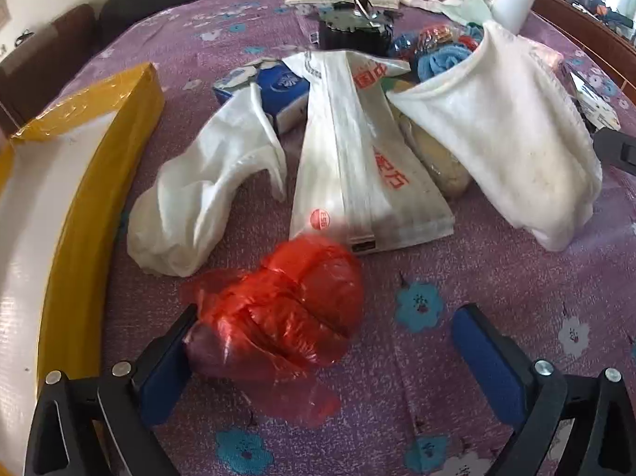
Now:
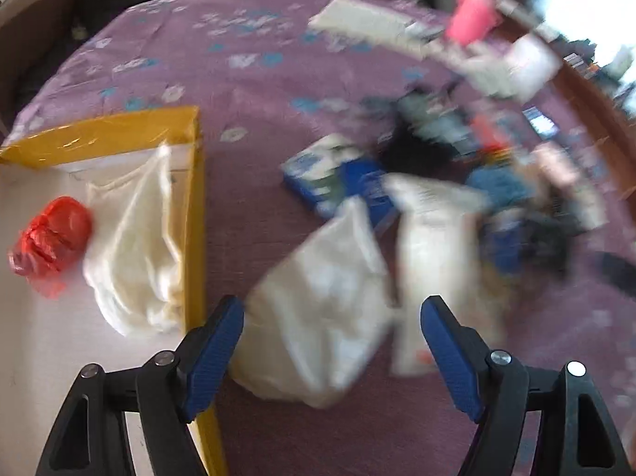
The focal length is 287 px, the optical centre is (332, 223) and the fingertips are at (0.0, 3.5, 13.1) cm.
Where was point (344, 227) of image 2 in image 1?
[235, 104]
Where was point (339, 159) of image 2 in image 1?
[259, 69]
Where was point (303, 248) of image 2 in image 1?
[202, 130]
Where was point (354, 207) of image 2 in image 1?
[249, 88]
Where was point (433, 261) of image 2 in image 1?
[315, 108]
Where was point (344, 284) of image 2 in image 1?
[229, 150]
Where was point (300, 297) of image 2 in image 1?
[188, 166]
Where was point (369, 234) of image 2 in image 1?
[261, 107]
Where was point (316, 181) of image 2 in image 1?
[233, 87]
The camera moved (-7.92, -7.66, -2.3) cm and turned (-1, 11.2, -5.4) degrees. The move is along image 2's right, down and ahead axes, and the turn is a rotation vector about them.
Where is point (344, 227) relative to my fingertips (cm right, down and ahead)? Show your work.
Match in image 1: (235, 104)
Lens distortion: noticeable, but triangulation still works here
Corrected for the turn = (235, 104) rotated by (1, -11.2, 5.4) degrees = (180, 75)
Parallax in x = 180 - 344 = -164 px
Pixels from centre = 180 - 332 = -152 px
Depth = (focal length * move right - pixels from centre * move ahead) / parallax = (287 * (-7.92) - (-152) * (-2.3)) / (-164) = (-2273.04 - 349.6) / (-164) = -2622.64 / (-164) = 16.0 cm
Right of the camera = (x - centre x) * depth / focal length = (344 - 332) * 16.0 / 287 = 0.7 cm
Down from the camera = (y - centre y) * depth / focal length = (227 - 223) * 16.0 / 287 = 0.2 cm
Offset = (right, down, depth) - fingertips = (0.7, 0.2, 16.0) - (0.0, 3.5, 13.1) = (0.7, -3.3, 2.9) cm
Between the fingers? no
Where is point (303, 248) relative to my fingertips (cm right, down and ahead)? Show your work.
Match in image 1: (202, 130)
Lens distortion: too large to triangulate
Depth ≈ 14.9 cm
Right of the camera = (x - centre x) * depth / focal length = (303 - 332) * 14.9 / 287 = -1.5 cm
Down from the camera = (y - centre y) * depth / focal length = (248 - 223) * 14.9 / 287 = 1.3 cm
Offset = (right, down, depth) - fingertips = (-1.5, 1.3, 14.9) - (0.0, 3.5, 13.1) = (-1.5, -2.2, 1.8) cm
Between the fingers? no
